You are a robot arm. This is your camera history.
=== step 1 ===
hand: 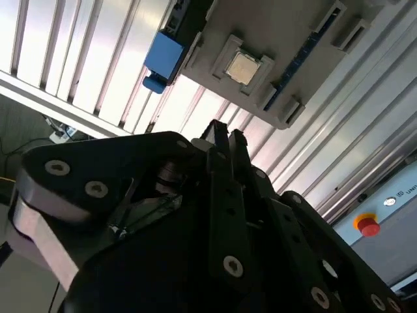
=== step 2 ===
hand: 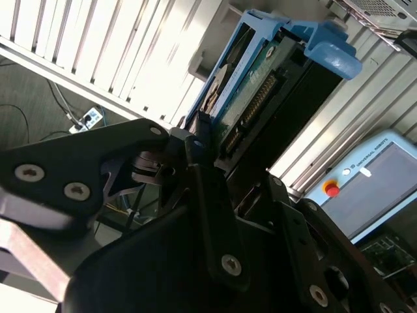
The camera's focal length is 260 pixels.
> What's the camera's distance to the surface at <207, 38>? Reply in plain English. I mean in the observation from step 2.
The estimated depth of the surface at <207, 38> from the camera is 48 cm.
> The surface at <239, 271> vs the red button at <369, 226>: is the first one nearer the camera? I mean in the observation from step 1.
yes
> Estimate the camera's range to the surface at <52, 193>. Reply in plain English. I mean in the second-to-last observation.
Relative to the camera, the surface at <52, 193> sits at a depth of 6 cm.
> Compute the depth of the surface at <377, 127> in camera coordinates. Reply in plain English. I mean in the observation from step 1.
The camera sees the surface at <377, 127> at a depth of 37 cm.
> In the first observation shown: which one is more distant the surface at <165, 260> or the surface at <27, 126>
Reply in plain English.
In terms of distance to the camera, between the surface at <165, 260> and the surface at <27, 126> the larger belongs to the surface at <27, 126>.
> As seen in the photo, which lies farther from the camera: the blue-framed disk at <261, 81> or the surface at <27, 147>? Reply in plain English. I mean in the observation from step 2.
Between the blue-framed disk at <261, 81> and the surface at <27, 147>, the one lying at greater depth is the blue-framed disk at <261, 81>.
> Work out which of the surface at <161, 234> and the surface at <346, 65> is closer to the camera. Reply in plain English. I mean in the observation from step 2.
Between the surface at <346, 65> and the surface at <161, 234>, the nearer to the camera turns out to be the surface at <161, 234>.
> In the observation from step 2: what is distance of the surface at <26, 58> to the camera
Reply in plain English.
The distance between the camera and the surface at <26, 58> comes out to 51 cm.
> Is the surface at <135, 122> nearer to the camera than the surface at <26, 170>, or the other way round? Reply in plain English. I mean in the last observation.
Comparing the surface at <26, 170> with the surface at <135, 122>, the nearer to the camera is the surface at <26, 170>.
